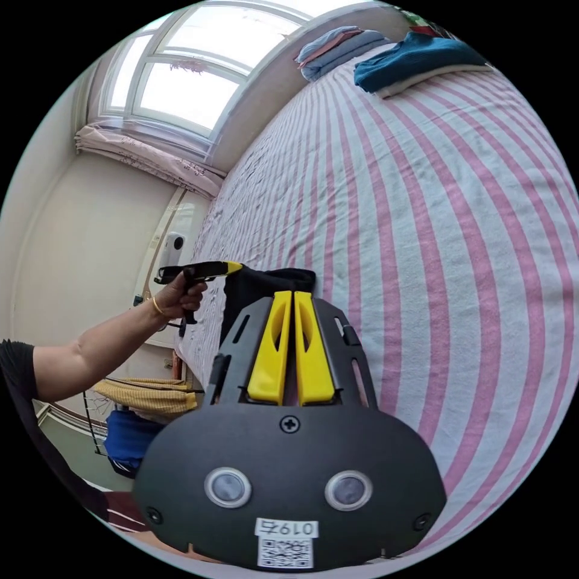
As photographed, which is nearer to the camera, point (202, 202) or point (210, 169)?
point (210, 169)

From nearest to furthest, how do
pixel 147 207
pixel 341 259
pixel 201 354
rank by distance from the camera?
pixel 341 259 → pixel 201 354 → pixel 147 207

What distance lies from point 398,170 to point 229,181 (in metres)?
2.275

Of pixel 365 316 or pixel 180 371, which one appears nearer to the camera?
pixel 365 316

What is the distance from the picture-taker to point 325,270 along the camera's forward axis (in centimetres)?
25.9

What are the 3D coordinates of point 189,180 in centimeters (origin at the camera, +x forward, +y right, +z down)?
(206.3, -159.6, -183.8)

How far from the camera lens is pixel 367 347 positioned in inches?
6.86

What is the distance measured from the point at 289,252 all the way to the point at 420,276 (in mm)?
260

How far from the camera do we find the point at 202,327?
93.8 cm

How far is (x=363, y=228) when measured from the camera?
0.700 feet

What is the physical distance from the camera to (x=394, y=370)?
14.4 centimetres

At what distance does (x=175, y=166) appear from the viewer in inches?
71.40

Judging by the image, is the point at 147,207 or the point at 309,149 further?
the point at 147,207

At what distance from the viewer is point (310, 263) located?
0.292m

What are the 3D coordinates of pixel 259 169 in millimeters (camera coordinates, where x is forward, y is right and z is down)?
(803, -167, -710)

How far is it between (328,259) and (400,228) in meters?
0.118

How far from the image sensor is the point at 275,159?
645 mm

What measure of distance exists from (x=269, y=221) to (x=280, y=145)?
582 mm

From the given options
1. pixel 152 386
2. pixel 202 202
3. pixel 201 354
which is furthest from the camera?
pixel 202 202

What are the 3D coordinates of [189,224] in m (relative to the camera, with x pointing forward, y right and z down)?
(2.365, -1.649, -1.154)

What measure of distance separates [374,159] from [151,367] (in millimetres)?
3013

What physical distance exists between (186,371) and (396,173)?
2.369m

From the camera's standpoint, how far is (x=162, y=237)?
2089 millimetres
